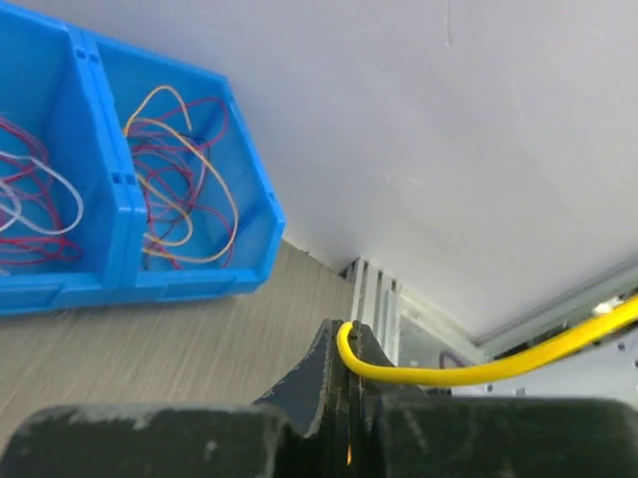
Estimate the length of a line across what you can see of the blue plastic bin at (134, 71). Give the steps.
Actual span ≈ 25.0 cm
Edge pixels: (177, 62), (204, 297)
Span in the image = √((204 - 177)² + (297 - 62)²) = 237 px
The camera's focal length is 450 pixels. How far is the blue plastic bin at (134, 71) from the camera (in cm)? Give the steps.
Distance = focal length × actual span / span in the image = 450 × 25.0 / 237 = 47.5 cm
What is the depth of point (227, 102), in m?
0.498
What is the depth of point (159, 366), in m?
0.407
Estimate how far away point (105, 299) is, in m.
0.371
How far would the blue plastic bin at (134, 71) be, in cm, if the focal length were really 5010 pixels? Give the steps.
Distance = focal length × actual span / span in the image = 5010 × 25.0 / 237 = 528.5 cm
